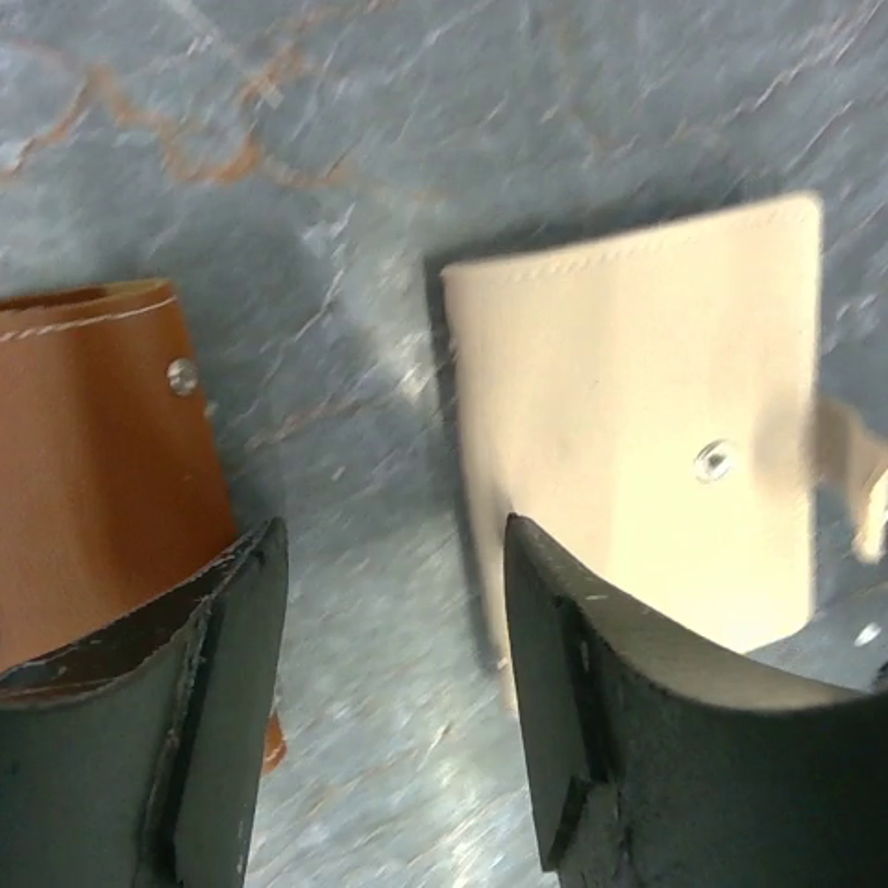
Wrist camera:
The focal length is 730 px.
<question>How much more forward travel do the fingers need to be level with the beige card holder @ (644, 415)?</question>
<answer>Along where the gripper points, the separation between its tips and the beige card holder @ (644, 415) is 0.019 m.</answer>
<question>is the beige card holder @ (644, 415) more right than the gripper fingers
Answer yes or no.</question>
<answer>Yes.</answer>
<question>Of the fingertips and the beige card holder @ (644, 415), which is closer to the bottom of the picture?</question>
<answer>The fingertips are closer to the bottom edge than the beige card holder @ (644, 415).</answer>
